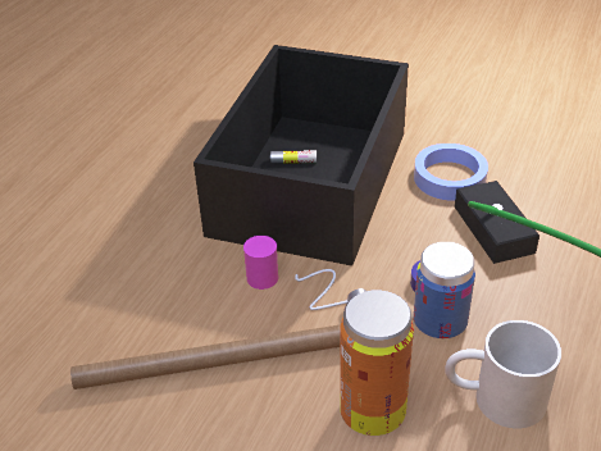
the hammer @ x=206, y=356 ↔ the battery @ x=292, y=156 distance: 15.0 in
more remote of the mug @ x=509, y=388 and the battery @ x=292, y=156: The battery
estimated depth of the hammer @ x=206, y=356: 35.8 in
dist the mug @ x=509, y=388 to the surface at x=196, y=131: 26.0 in
